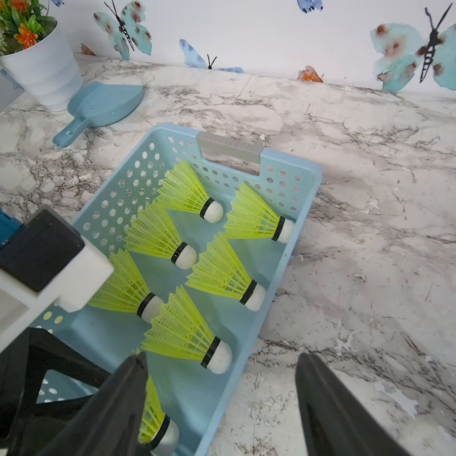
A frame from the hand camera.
Does the end effector need a leftward or rightward shift to align with the shuttlecock @ <180, 338>?
Left, judging by the image.
Distance from the jaw tips to the shuttlecock @ <180, 338> along the approach axis in cm?
Around 11.5 cm forward.
